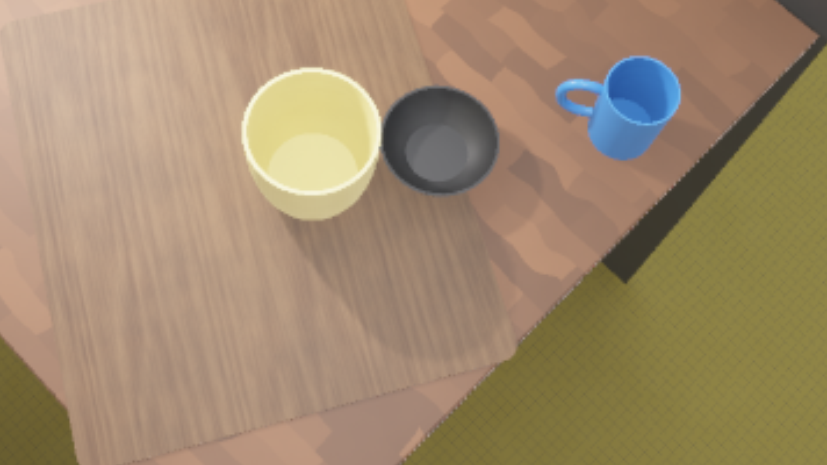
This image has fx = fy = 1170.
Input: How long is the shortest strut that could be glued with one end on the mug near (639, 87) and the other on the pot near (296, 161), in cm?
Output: 18.8 centimetres
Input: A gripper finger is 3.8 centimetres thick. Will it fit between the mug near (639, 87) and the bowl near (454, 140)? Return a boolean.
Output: true
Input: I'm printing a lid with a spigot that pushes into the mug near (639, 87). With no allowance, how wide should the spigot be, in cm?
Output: 6.8 centimetres
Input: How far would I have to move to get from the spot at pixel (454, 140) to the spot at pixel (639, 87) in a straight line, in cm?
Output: 19.2 centimetres
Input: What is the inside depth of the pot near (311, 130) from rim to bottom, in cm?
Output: 10.5 centimetres
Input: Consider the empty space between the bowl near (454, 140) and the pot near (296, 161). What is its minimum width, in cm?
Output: 1.0 centimetres
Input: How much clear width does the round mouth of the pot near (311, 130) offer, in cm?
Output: 11.7 centimetres
